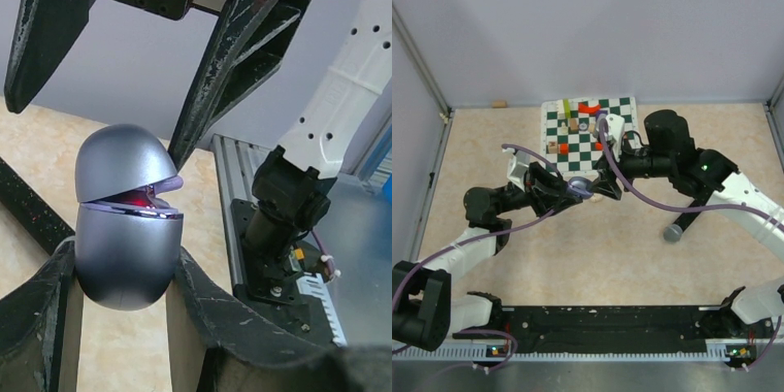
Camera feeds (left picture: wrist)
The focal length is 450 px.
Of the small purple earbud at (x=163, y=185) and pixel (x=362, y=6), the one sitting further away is pixel (x=362, y=6).
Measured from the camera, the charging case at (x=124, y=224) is 10.3 centimetres away.
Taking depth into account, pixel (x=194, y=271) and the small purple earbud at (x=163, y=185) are 2.4 centimetres apart.
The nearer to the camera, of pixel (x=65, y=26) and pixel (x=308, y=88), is pixel (x=65, y=26).
